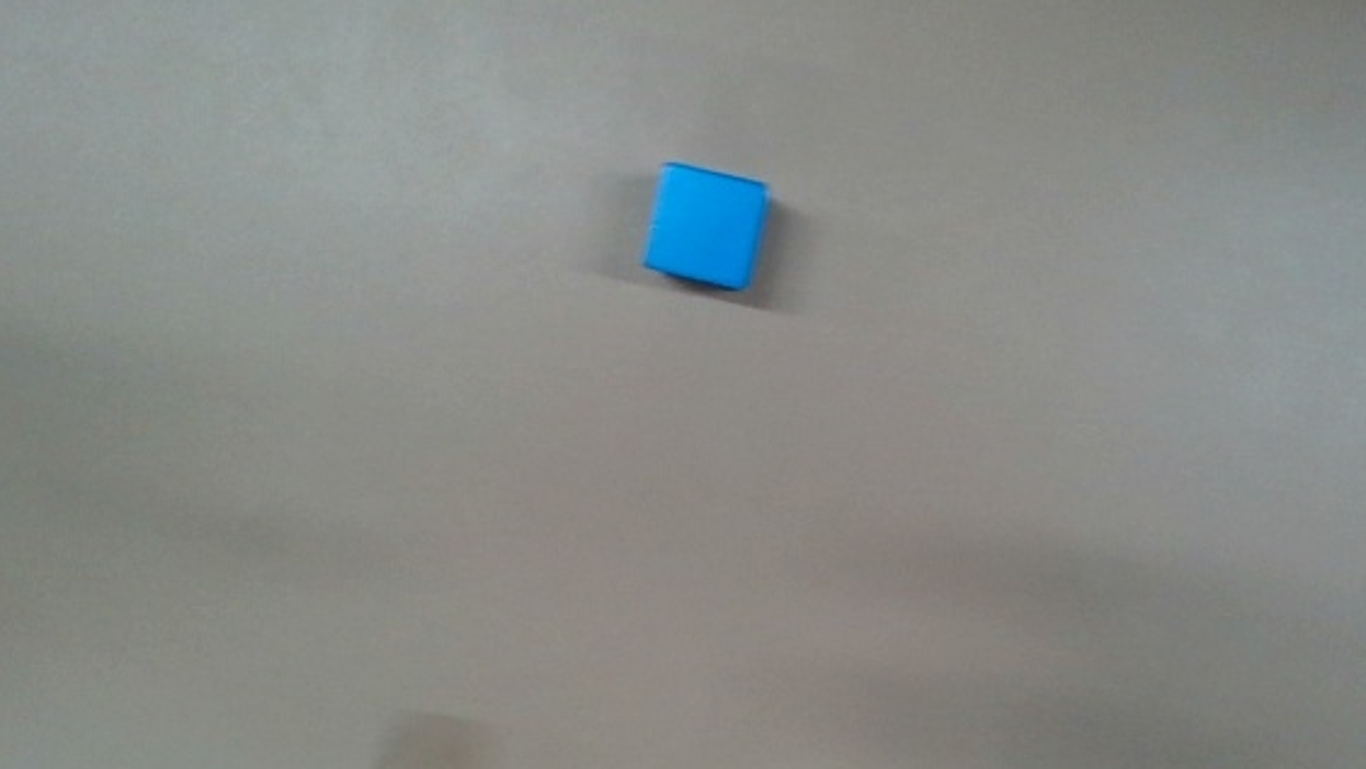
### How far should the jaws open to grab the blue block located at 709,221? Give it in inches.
2.0in

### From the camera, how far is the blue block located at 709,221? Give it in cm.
43.3cm

